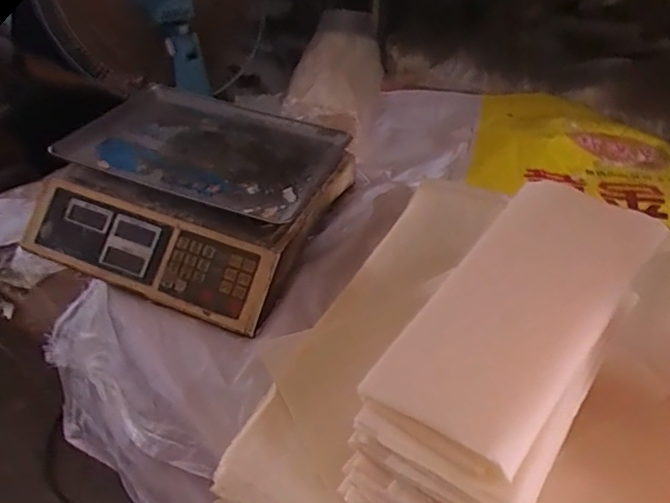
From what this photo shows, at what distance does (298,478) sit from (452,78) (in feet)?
2.953

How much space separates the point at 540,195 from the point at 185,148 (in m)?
0.493

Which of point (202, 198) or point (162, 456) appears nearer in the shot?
point (162, 456)

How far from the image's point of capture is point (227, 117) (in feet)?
2.539

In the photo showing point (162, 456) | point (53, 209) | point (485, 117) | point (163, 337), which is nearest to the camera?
point (162, 456)

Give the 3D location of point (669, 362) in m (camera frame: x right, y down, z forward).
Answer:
(0.303, 0.101, 0.466)

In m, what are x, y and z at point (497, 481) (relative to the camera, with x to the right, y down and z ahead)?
(0.089, 0.126, 0.284)

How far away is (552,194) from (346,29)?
0.741 m

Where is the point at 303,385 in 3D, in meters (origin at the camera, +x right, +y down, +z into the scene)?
(-0.030, 0.130, 0.499)

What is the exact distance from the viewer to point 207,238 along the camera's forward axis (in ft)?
1.983

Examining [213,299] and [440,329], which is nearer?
[440,329]

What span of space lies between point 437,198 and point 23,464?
1.050 m

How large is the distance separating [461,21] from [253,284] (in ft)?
3.357

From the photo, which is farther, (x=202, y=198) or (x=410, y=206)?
(x=410, y=206)

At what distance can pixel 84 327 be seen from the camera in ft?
2.422

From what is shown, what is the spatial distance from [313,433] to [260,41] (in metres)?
0.889

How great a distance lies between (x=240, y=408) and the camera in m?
0.503

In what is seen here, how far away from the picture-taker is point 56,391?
1.166 m

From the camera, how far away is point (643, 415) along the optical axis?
0.428 m

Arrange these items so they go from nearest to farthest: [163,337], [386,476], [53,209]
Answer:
[386,476] → [163,337] → [53,209]

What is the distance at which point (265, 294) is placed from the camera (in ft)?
1.946

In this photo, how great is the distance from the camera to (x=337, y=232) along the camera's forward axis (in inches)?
27.26

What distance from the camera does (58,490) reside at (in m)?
1.085
